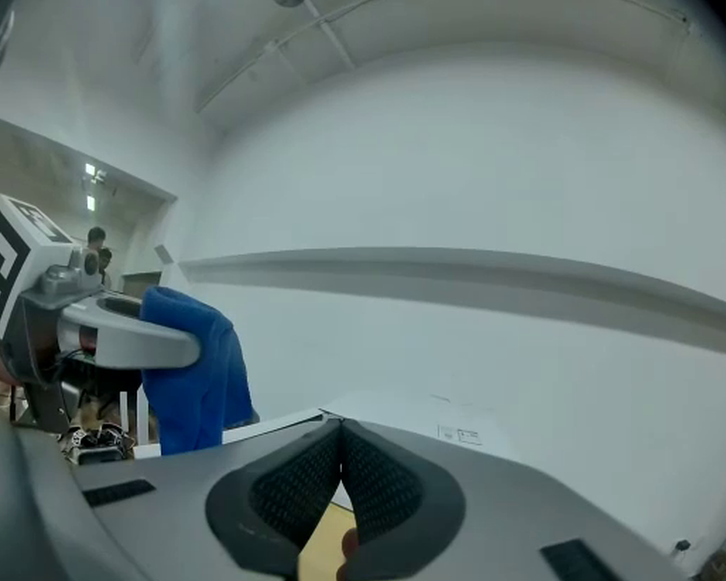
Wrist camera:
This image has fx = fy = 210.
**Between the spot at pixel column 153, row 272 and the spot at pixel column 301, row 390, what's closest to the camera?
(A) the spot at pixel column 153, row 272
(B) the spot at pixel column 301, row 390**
B

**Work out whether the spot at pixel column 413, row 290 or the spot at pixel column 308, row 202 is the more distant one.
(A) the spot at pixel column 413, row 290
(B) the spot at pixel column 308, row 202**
B

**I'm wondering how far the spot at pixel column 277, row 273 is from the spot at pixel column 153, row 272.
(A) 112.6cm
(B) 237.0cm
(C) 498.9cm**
B

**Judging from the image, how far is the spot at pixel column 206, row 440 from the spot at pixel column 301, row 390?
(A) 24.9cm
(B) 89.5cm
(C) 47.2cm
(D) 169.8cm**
B

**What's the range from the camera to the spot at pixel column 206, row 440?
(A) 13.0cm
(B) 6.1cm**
A

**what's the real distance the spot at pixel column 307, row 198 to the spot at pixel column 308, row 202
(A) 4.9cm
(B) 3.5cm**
B

